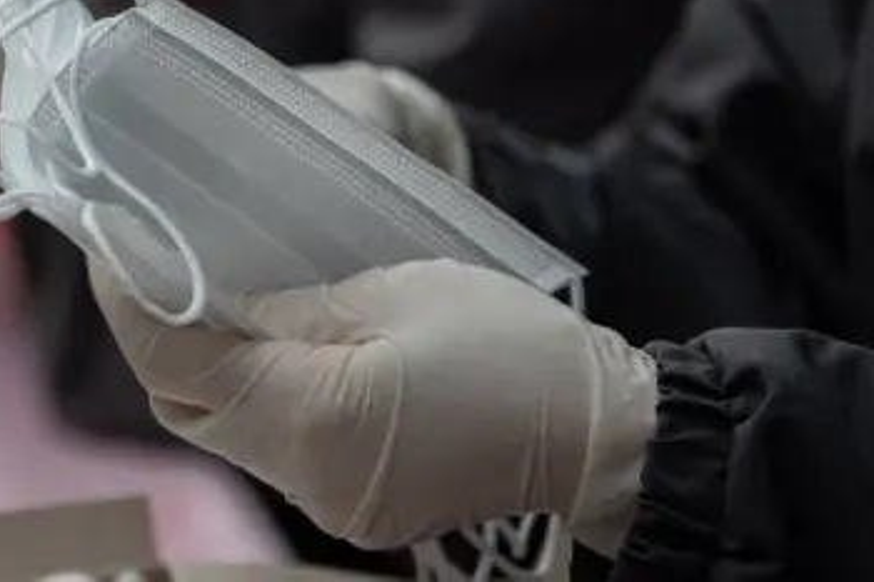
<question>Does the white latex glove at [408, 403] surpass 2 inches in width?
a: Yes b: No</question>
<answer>a: Yes</answer>
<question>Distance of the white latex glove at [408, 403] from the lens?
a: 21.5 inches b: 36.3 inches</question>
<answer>b: 36.3 inches</answer>
